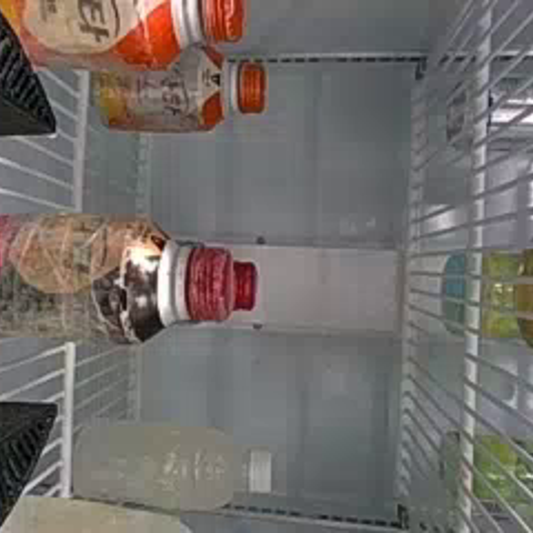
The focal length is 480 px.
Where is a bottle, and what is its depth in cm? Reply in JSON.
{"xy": [78, 278], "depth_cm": 22.2}
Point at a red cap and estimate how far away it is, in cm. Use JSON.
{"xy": [229, 29], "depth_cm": 23.8}
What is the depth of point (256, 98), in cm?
36.6
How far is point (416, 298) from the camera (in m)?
0.459
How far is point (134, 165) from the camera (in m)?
0.514
